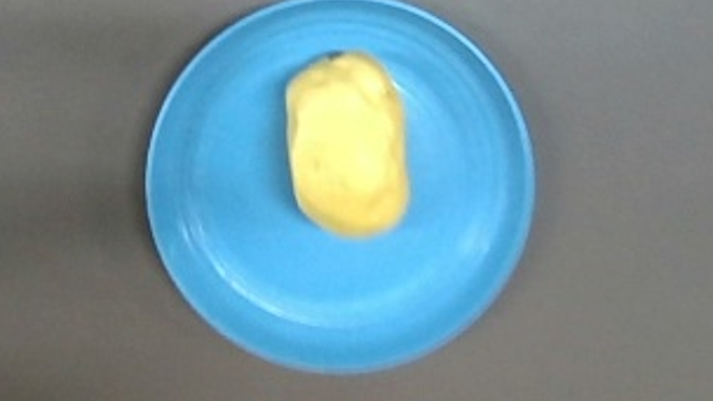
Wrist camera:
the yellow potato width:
6 cm
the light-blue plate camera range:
48 cm
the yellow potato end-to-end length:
9 cm
